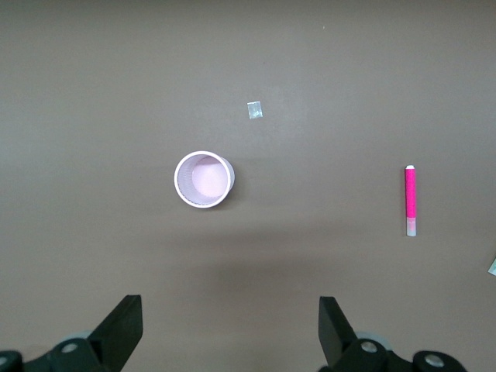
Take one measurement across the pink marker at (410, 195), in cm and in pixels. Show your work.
Real span ≈ 13.2 cm
Edges: (409, 165), (412, 235)
Span in pixels = √((412 - 409)² + (235 - 165)²) = 70 px
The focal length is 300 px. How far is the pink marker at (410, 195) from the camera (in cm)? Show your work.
Depth = focal length × real span / span in pixels = 300 × 13.2 / 70 = 56.6 cm
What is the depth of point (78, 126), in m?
0.561
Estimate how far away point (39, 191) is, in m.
0.576
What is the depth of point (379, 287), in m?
0.571
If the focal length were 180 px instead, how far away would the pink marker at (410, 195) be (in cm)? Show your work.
Depth = focal length × real span / span in pixels = 180 × 13.2 / 70 = 33.9 cm
